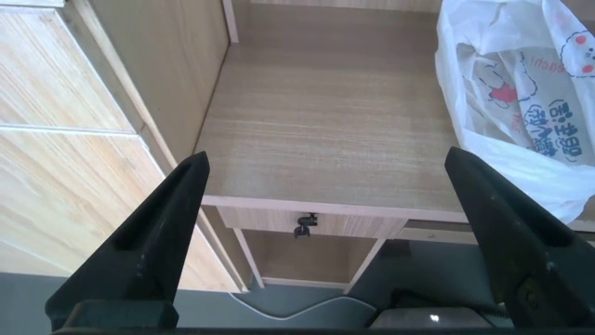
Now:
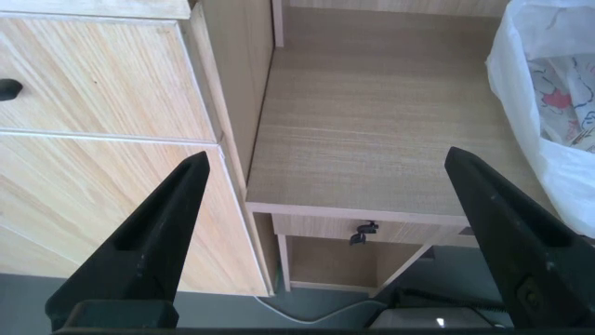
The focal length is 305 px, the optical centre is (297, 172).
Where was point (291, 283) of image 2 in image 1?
[263, 279]
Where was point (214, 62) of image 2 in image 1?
[114, 52]
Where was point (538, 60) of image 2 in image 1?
[490, 54]
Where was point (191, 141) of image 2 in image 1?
[110, 132]
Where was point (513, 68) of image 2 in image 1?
[448, 61]
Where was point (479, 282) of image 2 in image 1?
[454, 278]
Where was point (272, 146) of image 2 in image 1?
[216, 139]
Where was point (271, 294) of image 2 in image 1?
[243, 290]
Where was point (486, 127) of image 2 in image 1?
[431, 121]
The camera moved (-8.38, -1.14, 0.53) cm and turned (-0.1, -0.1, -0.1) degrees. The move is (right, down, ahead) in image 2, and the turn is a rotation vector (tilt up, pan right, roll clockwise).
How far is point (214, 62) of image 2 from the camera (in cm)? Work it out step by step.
In image 1: (114, 52)
Lens distortion: small
Corrected for the turn = (114, 52) rotated by (0.1, 0.1, 0.1) degrees = (115, 51)
Disparity in x = 115 - 214 = -99 px
Pixels from centre = 115 - 297 = -182 px
Depth = (focal length · move right - pixels from centre · move ahead) / disparity = (305 · (-8.38) - (-182) · 0.53) / (-99) = (-2555.9 - (-96.46)) / (-99) = -2459.44 / (-99) = 24.8 cm
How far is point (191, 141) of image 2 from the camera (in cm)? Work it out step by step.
In image 1: (110, 132)
Lens distortion: small
Corrected for the turn = (110, 132) rotated by (0.1, 0.1, 0.1) degrees = (111, 131)
Disparity in x = 111 - 191 = -80 px
Pixels from centre = 111 - 297 = -186 px
Depth = (focal length · move right - pixels from centre · move ahead) / disparity = (305 · (-8.38) - (-186) · 0.53) / (-80) = (-2555.9 - (-98.58)) / (-80) = -2457.32 / (-80) = 30.7 cm
